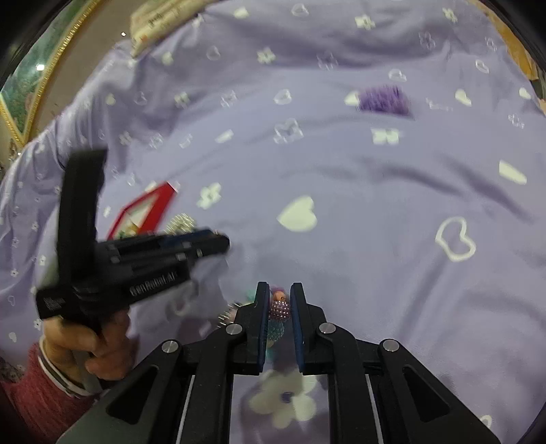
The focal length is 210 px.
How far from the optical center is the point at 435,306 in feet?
0.316

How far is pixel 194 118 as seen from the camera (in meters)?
0.449

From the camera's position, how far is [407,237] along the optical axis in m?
0.132

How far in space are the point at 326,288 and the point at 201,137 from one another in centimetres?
41.4

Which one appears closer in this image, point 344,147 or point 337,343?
point 337,343

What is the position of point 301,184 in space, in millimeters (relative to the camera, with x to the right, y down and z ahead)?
(25, -52, 213)

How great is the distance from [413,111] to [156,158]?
1.898ft

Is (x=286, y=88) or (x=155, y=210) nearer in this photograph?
(x=155, y=210)

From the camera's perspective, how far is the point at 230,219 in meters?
0.231

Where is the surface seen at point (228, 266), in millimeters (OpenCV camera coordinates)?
(-46, 30, 192)

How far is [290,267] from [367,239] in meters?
0.063

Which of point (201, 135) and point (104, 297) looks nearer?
point (104, 297)

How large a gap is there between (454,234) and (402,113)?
0.613 feet

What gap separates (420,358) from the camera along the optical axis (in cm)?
8.4

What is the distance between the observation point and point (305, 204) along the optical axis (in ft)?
0.647

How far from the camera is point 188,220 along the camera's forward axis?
0.258 metres

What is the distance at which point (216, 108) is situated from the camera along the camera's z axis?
1.403 ft
